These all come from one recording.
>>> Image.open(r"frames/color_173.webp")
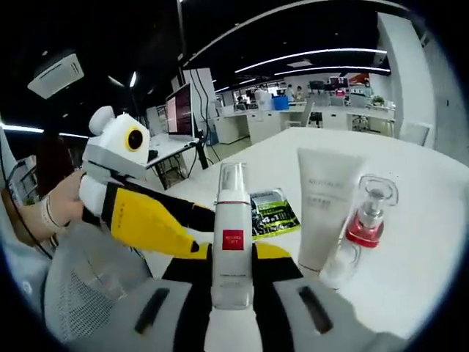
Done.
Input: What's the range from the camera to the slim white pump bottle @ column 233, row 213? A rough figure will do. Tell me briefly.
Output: Looks like 0.1 metres.
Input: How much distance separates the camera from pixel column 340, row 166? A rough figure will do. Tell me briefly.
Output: It's 0.1 metres away.
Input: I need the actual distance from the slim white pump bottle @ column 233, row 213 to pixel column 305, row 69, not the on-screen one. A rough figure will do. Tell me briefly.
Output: I get 6.1 metres.
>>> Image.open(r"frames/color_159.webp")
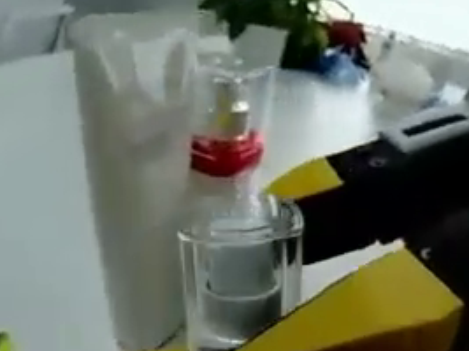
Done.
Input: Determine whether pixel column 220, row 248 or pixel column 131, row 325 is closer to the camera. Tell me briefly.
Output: Pixel column 220, row 248 is nearer.
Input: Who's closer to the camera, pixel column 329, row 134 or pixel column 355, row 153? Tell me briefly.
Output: The closer one is pixel column 355, row 153.
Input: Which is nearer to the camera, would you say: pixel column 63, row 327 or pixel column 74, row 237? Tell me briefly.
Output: Pixel column 63, row 327 is closest.
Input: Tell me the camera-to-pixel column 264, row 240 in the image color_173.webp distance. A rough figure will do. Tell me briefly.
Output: Looks like 0.3 metres.
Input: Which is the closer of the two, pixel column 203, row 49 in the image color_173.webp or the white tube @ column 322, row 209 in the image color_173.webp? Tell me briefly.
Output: The white tube @ column 322, row 209 in the image color_173.webp is the nearer one.
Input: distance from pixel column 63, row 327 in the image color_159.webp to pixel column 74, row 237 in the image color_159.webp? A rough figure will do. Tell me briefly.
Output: Straight line: 0.1 metres.
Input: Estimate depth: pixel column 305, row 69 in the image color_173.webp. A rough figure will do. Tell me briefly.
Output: Roughly 4.1 metres.
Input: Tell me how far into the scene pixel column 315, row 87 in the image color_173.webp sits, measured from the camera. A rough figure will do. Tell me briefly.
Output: It's roughly 3.8 metres from the lens.
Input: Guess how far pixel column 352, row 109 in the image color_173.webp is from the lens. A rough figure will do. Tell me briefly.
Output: Around 2.0 metres.
